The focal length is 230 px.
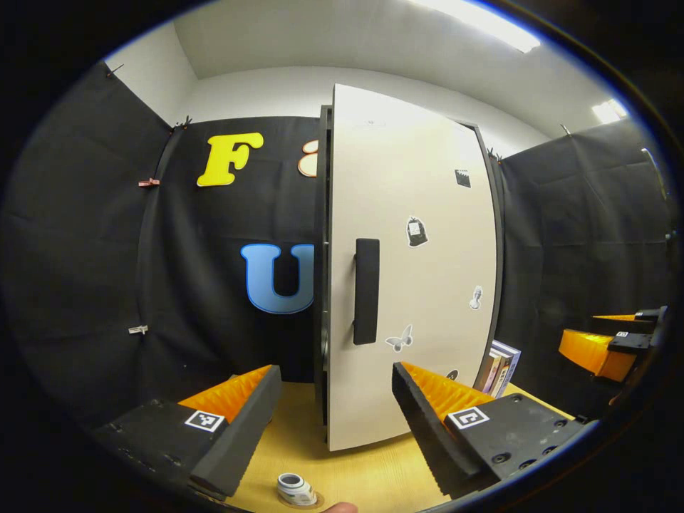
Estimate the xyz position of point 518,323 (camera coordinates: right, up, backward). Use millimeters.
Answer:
(923, -391, -875)

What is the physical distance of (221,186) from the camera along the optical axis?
2.752ft

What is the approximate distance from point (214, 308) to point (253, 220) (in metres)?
0.440

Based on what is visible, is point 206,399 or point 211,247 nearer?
point 206,399

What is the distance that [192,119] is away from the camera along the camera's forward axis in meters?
0.827

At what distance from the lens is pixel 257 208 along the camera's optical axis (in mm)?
862

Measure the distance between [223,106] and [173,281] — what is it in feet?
3.572

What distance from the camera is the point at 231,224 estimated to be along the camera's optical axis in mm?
841

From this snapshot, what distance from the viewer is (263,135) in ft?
2.918

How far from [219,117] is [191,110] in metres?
0.239

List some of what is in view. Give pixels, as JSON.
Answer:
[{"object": "small white bottle", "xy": [295, 488]}]

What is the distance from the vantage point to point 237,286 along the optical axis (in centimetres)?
83.2

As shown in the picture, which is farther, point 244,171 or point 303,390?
point 244,171

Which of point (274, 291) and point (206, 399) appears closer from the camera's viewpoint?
point (206, 399)

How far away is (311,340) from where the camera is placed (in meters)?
0.854

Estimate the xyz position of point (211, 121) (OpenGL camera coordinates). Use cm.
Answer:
(-66.5, 79.9, -83.6)

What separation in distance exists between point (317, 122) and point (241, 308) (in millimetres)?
1054

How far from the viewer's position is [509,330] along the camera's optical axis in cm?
91.1
